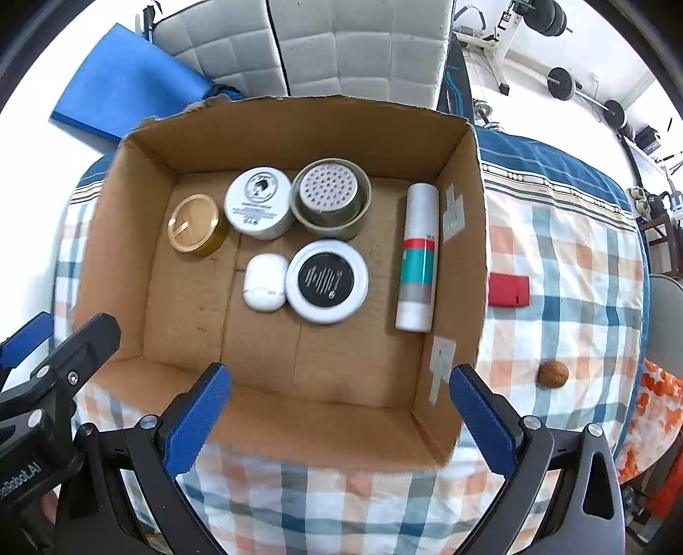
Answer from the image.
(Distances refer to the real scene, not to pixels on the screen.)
point-to-point distance pixel x=247, y=359–pixel x=350, y=503	8.0 in.
camera range to pixel x=350, y=503	8.9 in.
pixel x=471, y=437 camera depth	8.8 in.
